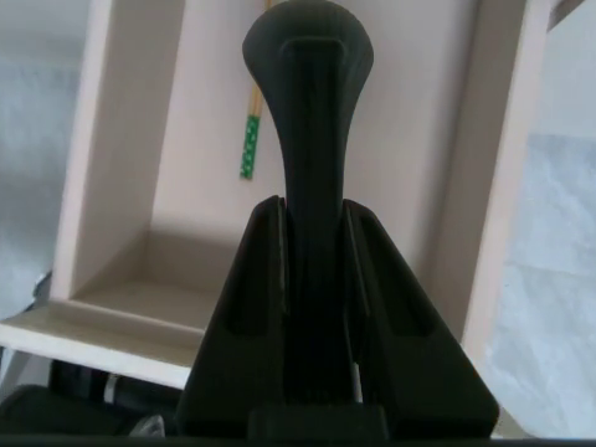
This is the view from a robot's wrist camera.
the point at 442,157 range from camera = 466 mm
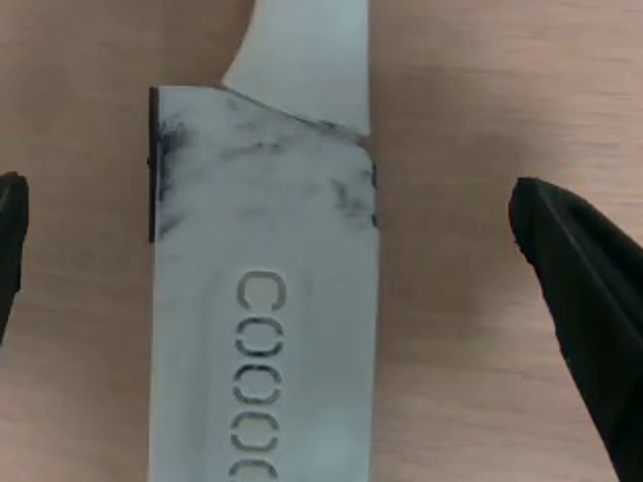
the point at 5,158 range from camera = 136 mm
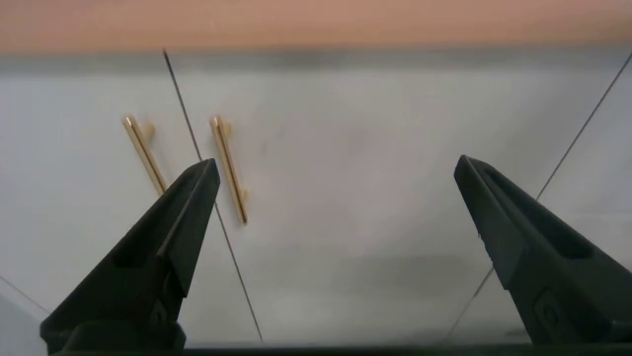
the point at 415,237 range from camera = 458 mm
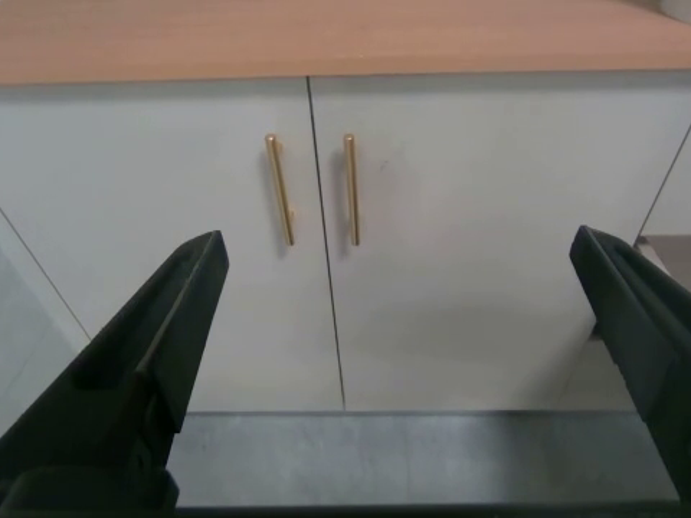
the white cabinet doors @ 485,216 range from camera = 595 mm
